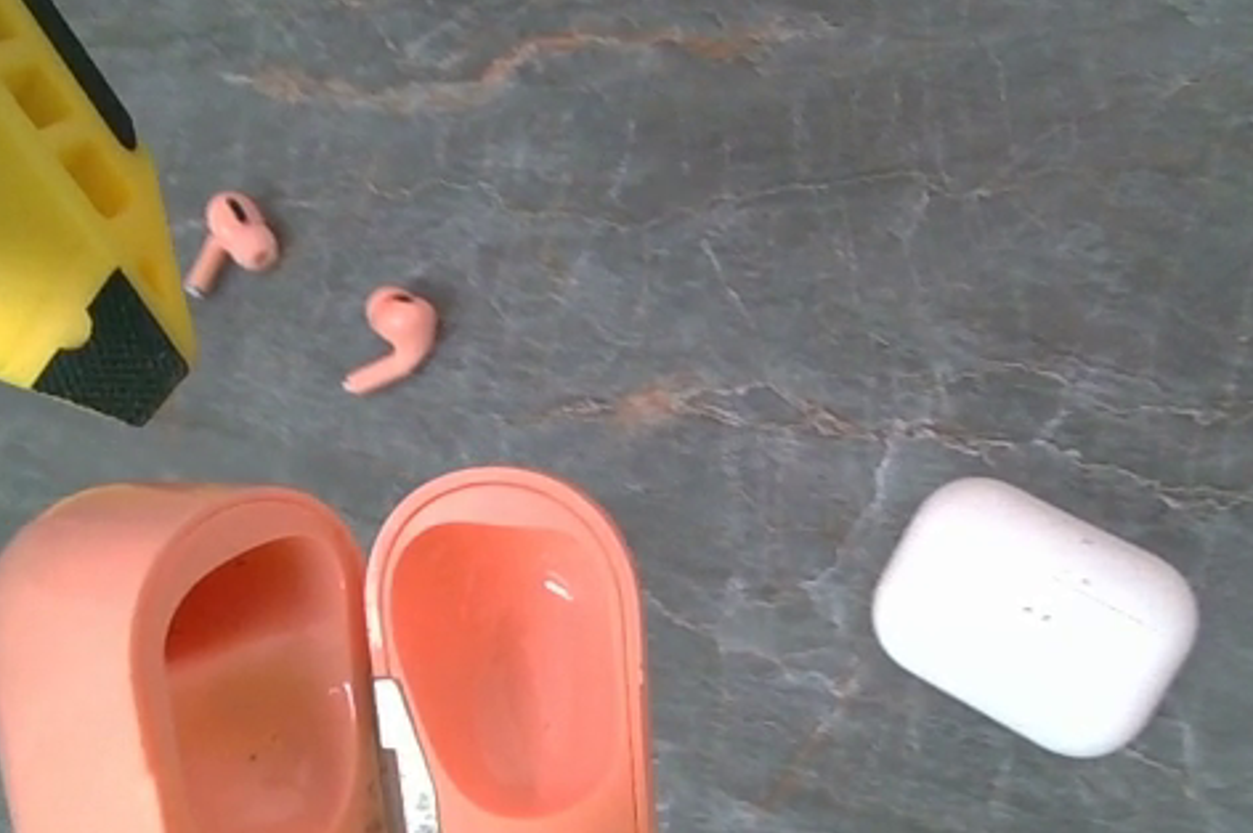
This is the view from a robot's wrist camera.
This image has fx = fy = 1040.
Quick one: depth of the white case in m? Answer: approx. 0.207 m
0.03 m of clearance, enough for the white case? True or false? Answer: false
